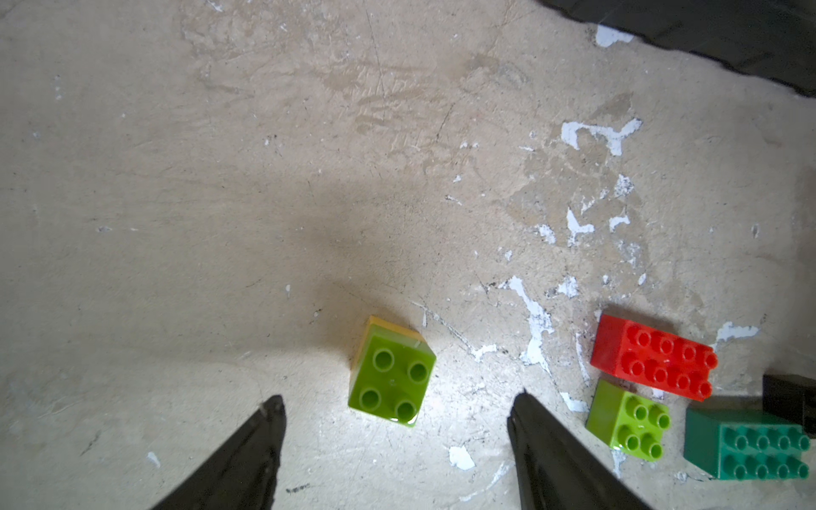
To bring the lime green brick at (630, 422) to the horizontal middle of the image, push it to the left.
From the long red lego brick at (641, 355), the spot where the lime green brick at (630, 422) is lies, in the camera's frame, 0.9 centimeters to the left, 3.5 centimeters down and 0.3 centimeters back.
